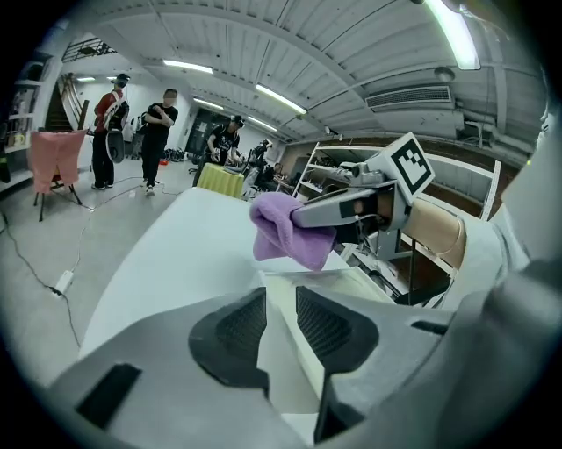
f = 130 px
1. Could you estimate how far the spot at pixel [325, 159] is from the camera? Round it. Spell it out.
two hundred sixty centimetres
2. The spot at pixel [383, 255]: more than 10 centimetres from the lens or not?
yes
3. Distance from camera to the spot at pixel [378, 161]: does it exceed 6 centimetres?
yes
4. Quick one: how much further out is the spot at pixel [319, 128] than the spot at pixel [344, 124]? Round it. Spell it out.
fifty-eight centimetres
